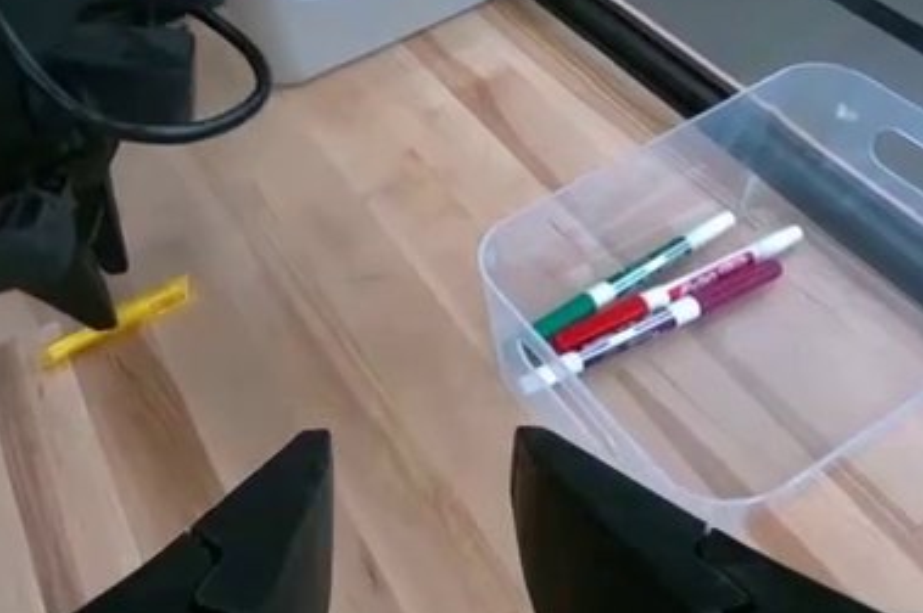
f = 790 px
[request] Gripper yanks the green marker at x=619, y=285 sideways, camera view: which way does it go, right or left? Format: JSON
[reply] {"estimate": "left"}
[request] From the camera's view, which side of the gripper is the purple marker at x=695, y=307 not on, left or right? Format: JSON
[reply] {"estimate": "left"}
